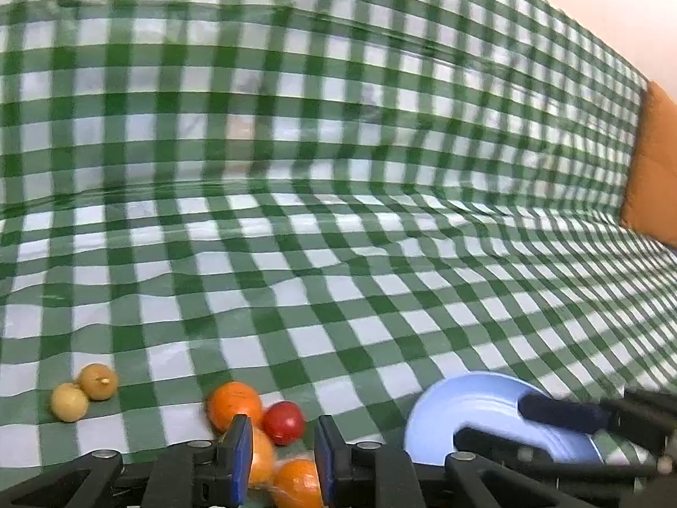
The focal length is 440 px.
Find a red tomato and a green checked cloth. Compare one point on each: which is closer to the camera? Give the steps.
Red tomato: pixel (283, 421), depth ≈ 29.1 cm
Green checked cloth: pixel (332, 171), depth ≈ 57.5 cm
Depths: 29.1 < 57.5
Closer to the camera: red tomato
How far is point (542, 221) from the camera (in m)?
0.671
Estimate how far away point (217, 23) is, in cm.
40.2
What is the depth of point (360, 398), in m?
0.341
